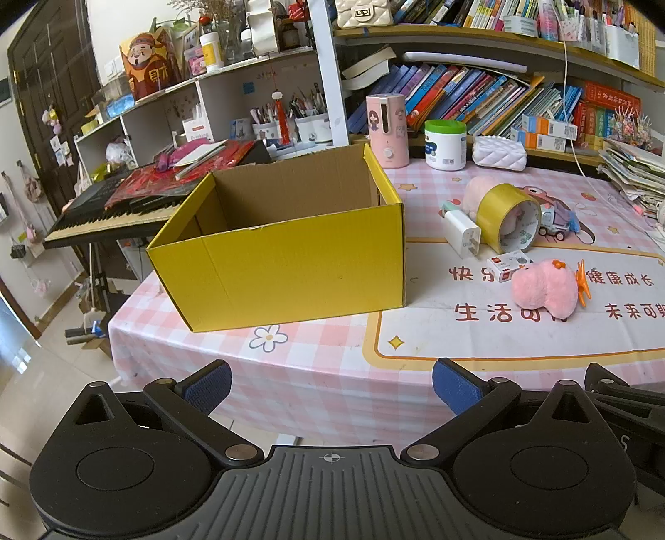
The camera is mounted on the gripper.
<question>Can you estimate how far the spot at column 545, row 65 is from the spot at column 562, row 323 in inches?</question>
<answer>30.3 in</answer>
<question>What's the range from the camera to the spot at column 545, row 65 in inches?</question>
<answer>20.7 in</answer>
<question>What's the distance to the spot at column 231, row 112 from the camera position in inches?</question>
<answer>35.3 in</answer>
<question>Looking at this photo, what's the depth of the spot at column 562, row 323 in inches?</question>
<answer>10.5 in</answer>
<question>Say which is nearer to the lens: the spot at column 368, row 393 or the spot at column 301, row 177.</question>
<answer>the spot at column 368, row 393</answer>
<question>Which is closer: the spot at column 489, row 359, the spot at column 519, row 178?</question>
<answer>the spot at column 489, row 359</answer>
